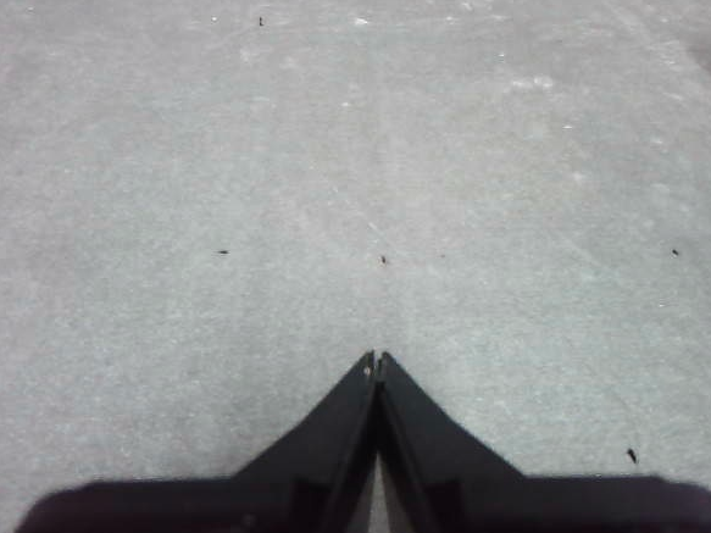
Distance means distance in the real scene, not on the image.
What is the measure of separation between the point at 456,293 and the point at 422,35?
264 mm

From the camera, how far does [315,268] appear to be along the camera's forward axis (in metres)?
0.246

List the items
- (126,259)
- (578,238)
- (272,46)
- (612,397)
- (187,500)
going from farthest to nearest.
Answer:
(272,46) > (578,238) > (126,259) > (612,397) > (187,500)

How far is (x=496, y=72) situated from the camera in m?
0.390

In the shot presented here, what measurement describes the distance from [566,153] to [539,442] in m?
0.192

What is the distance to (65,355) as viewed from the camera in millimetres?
209

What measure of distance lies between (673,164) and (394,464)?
0.995ft

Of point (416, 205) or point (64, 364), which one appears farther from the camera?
point (416, 205)

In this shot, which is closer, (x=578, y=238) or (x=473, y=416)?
(x=473, y=416)

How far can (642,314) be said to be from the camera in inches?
9.40

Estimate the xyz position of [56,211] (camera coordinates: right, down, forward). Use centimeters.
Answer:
(-13.8, -2.5, 26.2)

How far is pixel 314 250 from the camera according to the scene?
0.254 meters

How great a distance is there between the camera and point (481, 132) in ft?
1.094

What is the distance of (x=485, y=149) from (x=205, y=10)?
25.3cm

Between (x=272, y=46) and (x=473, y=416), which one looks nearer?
(x=473, y=416)

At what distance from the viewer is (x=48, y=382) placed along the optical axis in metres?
0.200

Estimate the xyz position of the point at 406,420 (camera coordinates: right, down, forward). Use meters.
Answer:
(0.009, 0.026, 0.096)

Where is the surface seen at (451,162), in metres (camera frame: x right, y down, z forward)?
(0.054, -0.059, 0.310)

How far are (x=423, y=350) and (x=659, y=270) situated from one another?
0.419 feet

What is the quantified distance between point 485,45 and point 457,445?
0.396 meters

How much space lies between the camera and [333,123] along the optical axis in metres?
0.329

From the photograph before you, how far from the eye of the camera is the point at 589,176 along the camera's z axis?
309mm

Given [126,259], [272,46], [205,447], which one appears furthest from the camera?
[272,46]
